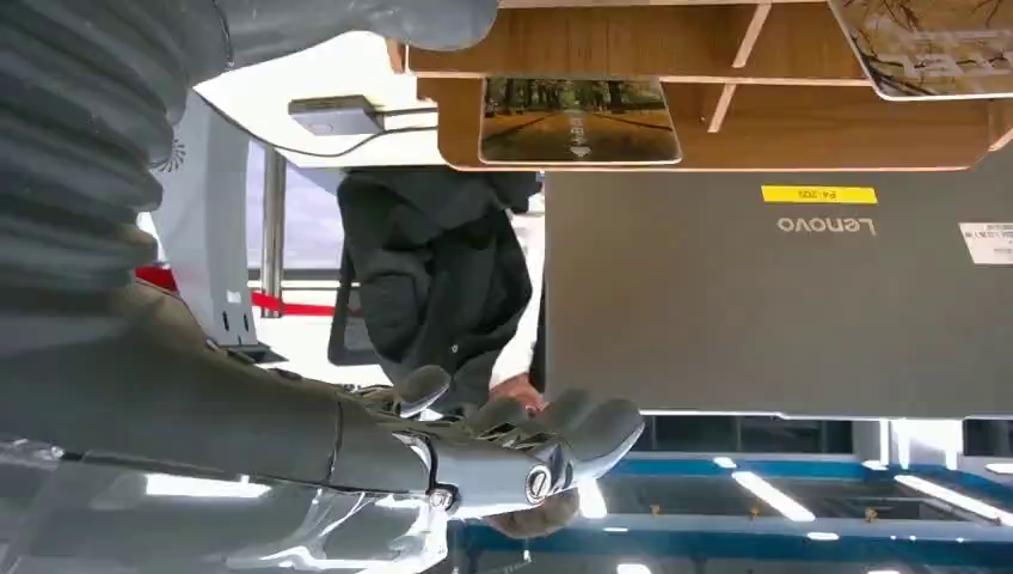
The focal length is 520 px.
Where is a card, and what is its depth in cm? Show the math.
Pixel: (560, 122)
Endpoints: (482, 120), (672, 123)
Size in pixels = √((672 − 482)² + (123 − 120)²) = 190 px
Real size ≈ 5.2 cm
Depth = focal length × real size ÷ size in pixels = 520 × 5.2 ÷ 190 = 14.2 cm
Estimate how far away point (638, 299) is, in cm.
30.3
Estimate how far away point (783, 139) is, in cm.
17.4
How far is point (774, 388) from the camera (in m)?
0.28
